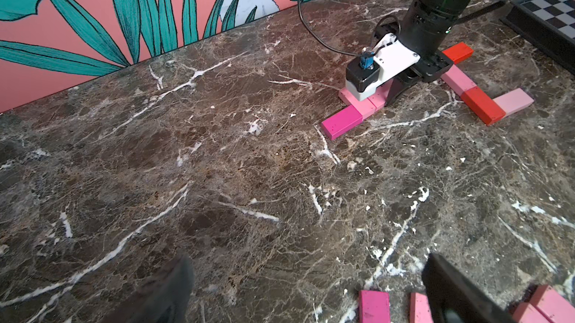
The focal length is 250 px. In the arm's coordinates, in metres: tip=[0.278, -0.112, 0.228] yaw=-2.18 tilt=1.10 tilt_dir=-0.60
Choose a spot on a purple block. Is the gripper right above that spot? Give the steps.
Purple block: pixel (345, 119)
Spot straight below the gripper: (311, 301)
Offset right in the image ~ 0.056 m
Offset up in the image ~ 0.220 m
Image right, in the arm's axes = (cos(yaw), sin(yaw)) = (cos(-2.18), sin(-2.18)) = (-0.572, -0.820)
Image up, in the arm's axes = (-sin(yaw), cos(yaw)) = (0.820, -0.572)
Move = offset right * image right + offset up * image up = 0.056 * (-0.572, -0.820) + 0.220 * (0.820, -0.572) = (0.148, -0.172) m
Target = tip + move = (0.278, -0.112) + (0.148, -0.172) = (0.426, -0.284) m
Distance to move = sqrt(0.148**2 + (-0.172)**2) = 0.227 m
Lined up (within 0.02 m)? 0.227 >= 0.02, so no
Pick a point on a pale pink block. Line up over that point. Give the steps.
Pale pink block: pixel (548, 301)
Spot straight below the gripper: (311, 301)
Offset right in the image ~ 0.246 m
Offset up in the image ~ 0.000 m
Image right, in the arm's axes = (cos(yaw), sin(yaw)) = (cos(-2.18), sin(-2.18)) = (-0.572, -0.820)
Image up, in the arm's axes = (-sin(yaw), cos(yaw)) = (0.820, -0.572)
Move = offset right * image right + offset up * image up = 0.246 * (-0.572, -0.820) + 0.000 * (0.820, -0.572) = (-0.141, -0.202) m
Target = tip + move = (0.278, -0.112) + (-0.141, -0.202) = (0.137, -0.314) m
Distance to move = sqrt((-0.141)**2 + (-0.202)**2) = 0.246 m
Lined up before moving (within 0.02 m)? 0.246 >= 0.02, so no
